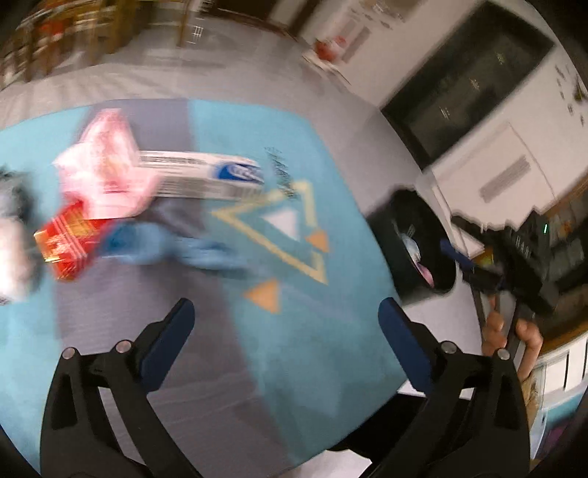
- Depth comparison between the pink bag seen at [107, 162] and the rug seen at [323, 166]: which is farther?
1: the rug
2: the pink bag
- 1: the rug
- Please tell me the depth of the spot at [456, 99] as seen from the camera.
1: 1362 millimeters
2: 7886 millimeters
3: 4392 millimeters
4: 2446 millimeters
- 1: 1362 millimeters
- Give me the depth of the blue glove seen at [165, 246].
1: 113 millimeters
2: 78 millimeters
3: 165 millimeters
4: 239 millimeters
- 3: 165 millimeters
- Report the depth value at the long white box seen at [200, 177].
1: 125 millimeters
2: 200 millimeters
- 2: 200 millimeters
